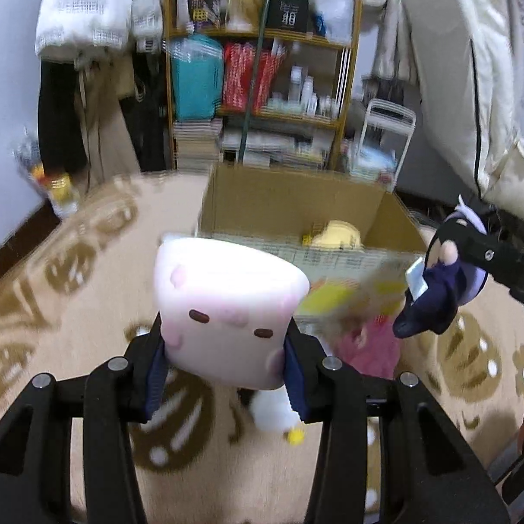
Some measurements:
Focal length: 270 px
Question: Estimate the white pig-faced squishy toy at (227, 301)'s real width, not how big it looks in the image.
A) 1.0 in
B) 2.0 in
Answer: B

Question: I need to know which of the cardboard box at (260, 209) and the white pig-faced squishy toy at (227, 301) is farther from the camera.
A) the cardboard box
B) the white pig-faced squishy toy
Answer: A

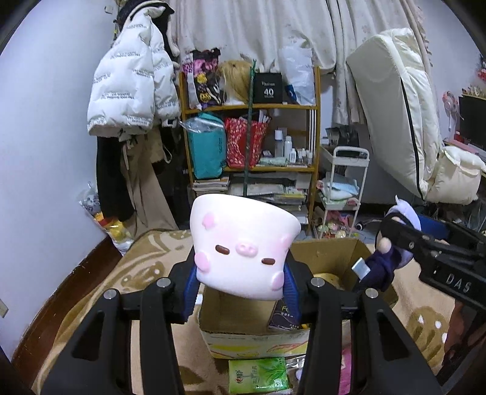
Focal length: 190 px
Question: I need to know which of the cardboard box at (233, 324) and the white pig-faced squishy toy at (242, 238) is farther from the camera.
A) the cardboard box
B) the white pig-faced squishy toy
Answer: A

